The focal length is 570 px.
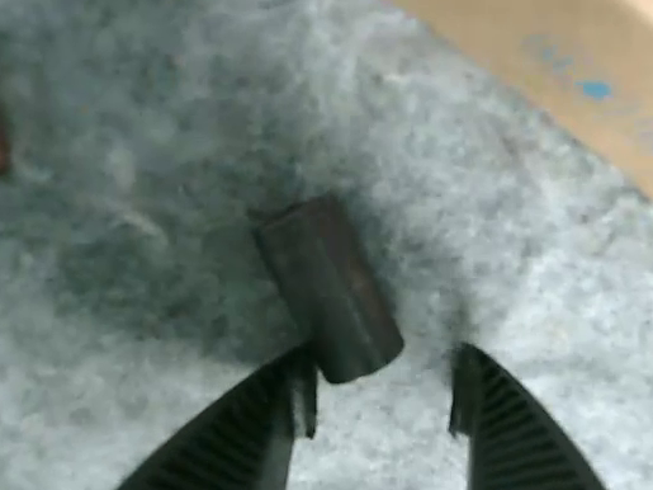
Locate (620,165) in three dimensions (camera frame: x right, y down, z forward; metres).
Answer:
(0.060, -0.016, 0.114)

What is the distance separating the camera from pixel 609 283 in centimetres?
11.8

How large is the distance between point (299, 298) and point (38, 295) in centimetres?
5.4

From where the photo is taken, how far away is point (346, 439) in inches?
4.82

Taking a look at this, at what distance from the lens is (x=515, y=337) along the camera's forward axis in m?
0.120

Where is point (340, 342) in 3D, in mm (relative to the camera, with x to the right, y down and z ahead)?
(3, 18, 106)

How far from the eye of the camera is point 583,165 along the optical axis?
116mm

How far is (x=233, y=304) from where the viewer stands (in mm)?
119

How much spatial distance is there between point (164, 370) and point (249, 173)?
4.4 centimetres

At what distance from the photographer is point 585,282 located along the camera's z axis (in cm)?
11.8

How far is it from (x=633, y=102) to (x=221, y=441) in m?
0.084

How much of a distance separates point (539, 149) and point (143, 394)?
3.79 inches

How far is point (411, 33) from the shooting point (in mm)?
113

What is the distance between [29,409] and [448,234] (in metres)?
0.093

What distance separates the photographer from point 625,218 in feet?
0.385

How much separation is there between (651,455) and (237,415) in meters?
0.092

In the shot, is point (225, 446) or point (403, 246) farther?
point (403, 246)

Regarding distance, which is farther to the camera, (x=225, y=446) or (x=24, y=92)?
(x=24, y=92)

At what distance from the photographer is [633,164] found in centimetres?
10.8

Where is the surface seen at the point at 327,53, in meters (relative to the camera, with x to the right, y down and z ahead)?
(0.000, -0.037, 0.114)
